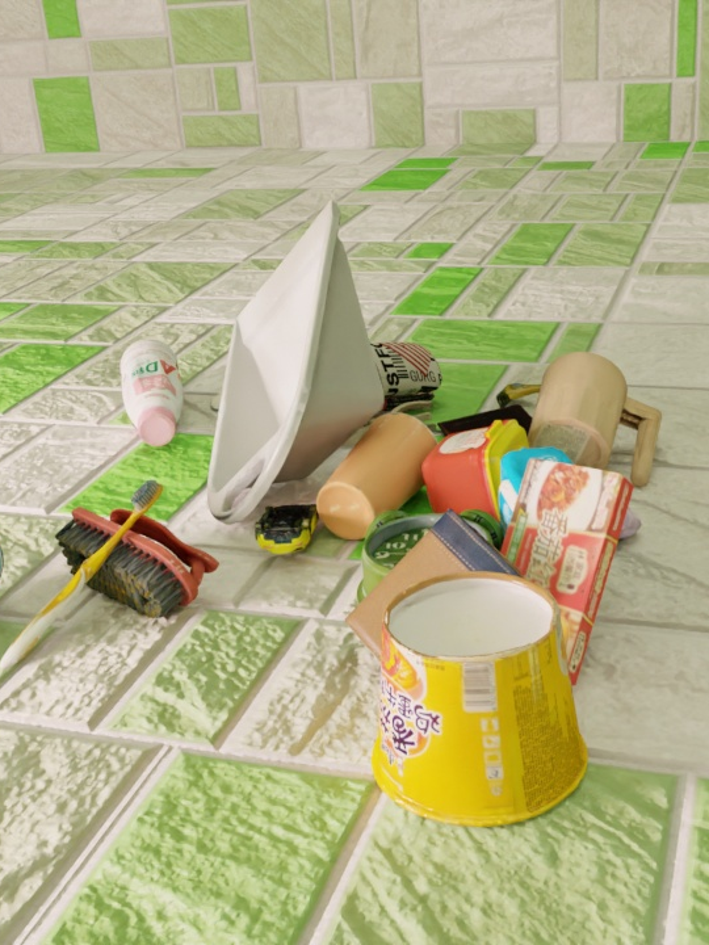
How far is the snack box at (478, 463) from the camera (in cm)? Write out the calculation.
Edges: (516, 420), (434, 511)
Physical size ≈ 11.1 cm
Apparent size = √((516 − 434)² + (511 − 420)²) = 122 px
Focal length ≈ 1200 px
Distance = focal length × physical size ÷ apparent size = 1200 × 11.1 ÷ 122 = 109.2 cm
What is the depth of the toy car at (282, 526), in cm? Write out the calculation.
Edges: (254, 528), (316, 528)
Physical size ≈ 5.4 cm
Apparent size = 316 − 254 = 62 px
Distance = focal length × physical size ÷ apparent size = 1200 × 5.4 ÷ 62 = 104.5 cm
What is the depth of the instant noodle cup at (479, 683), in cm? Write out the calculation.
Edges: (479, 572), (479, 826)
Physical size ≈ 15.9 cm
Apparent size = 826 − 572 = 254 px
Distance = focal length × physical size ÷ apparent size = 1200 × 15.9 ÷ 254 = 75.1 cm
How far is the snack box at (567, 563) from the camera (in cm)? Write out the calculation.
Edges: (625, 477), (567, 672)
Physical size ≈ 14.5 cm
Apparent size = √((625 − 567)² + (672 − 477)²) = 203 px
Distance = focal length × physical size ÷ apparent size = 1200 × 14.5 ÷ 203 = 85.7 cm
